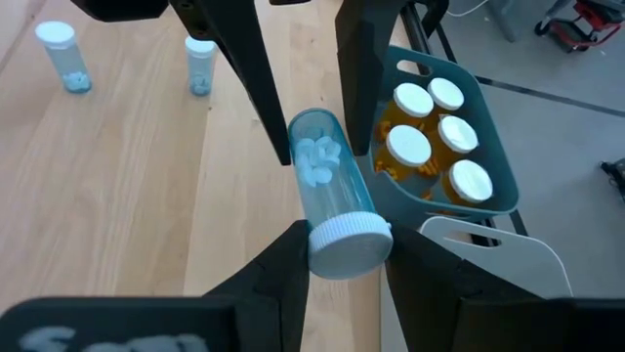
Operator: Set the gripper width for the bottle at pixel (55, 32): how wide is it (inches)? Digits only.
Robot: 1.1
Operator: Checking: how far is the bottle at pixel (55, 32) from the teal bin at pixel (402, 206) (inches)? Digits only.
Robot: 12.9
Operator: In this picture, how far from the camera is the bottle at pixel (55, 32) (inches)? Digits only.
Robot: 10.3
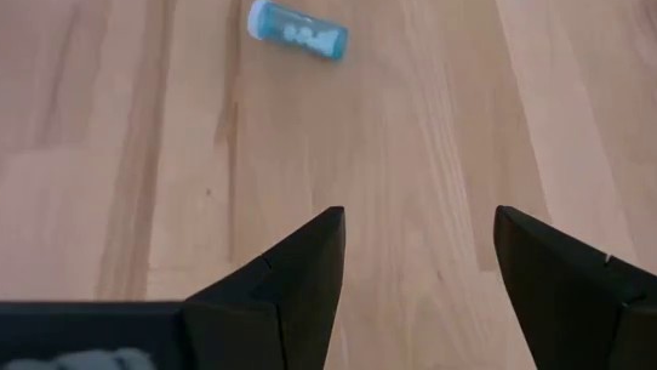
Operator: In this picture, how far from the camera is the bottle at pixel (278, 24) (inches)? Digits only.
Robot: 10.3
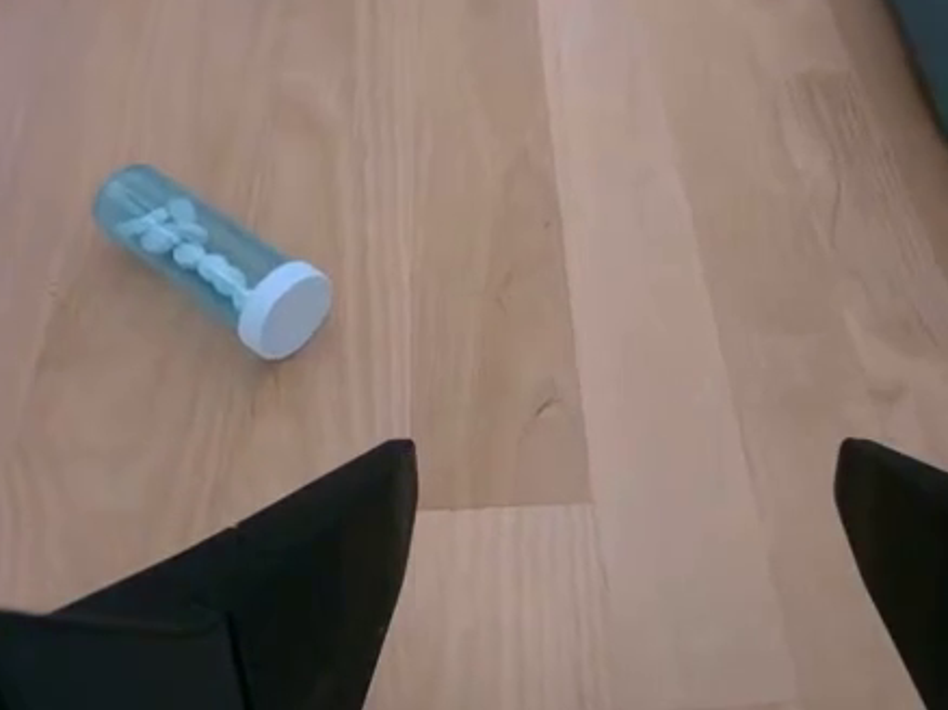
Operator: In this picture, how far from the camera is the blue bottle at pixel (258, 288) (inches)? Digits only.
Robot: 6.7
